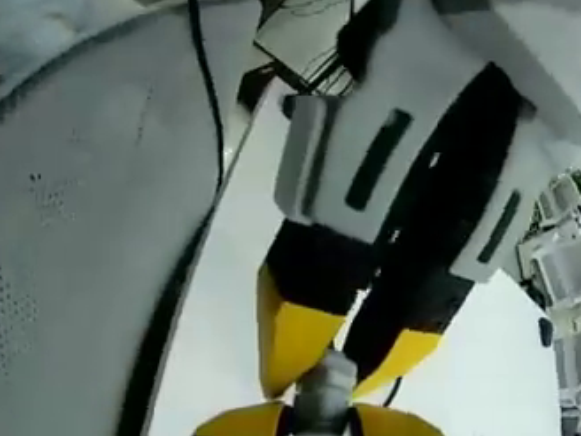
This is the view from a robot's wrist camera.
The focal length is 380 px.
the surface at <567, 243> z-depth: 2.514 meters
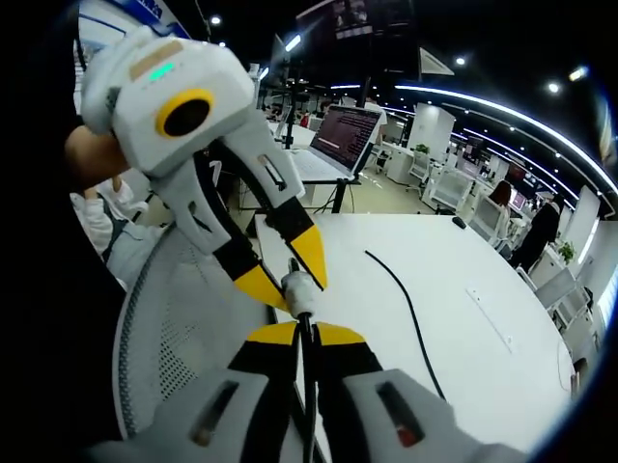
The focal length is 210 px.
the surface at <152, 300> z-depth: 0.120 meters
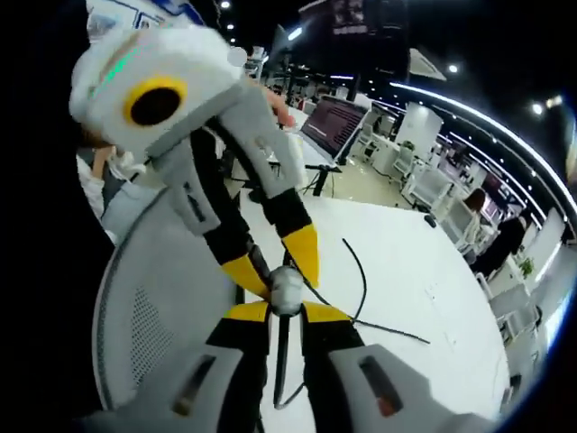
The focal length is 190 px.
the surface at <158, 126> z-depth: 0.061 meters
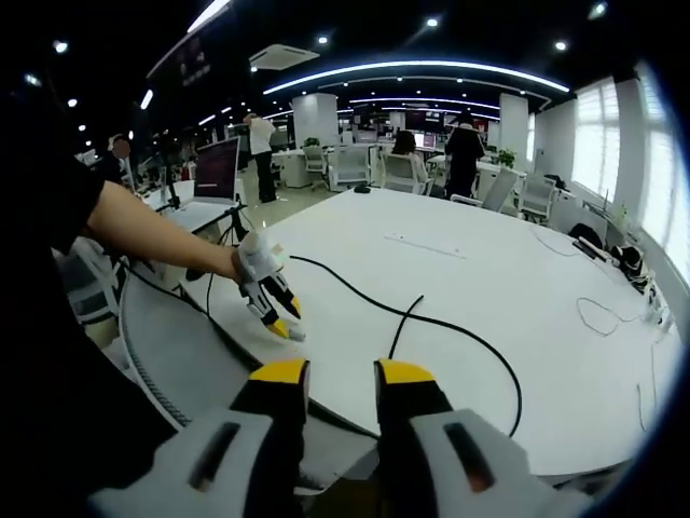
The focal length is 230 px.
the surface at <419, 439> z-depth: 0.048 meters
